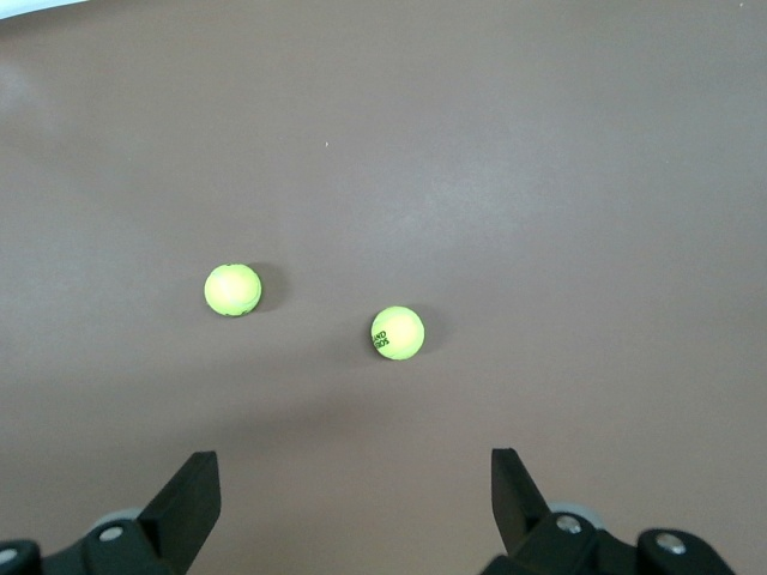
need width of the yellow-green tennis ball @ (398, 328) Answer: 2.5 inches
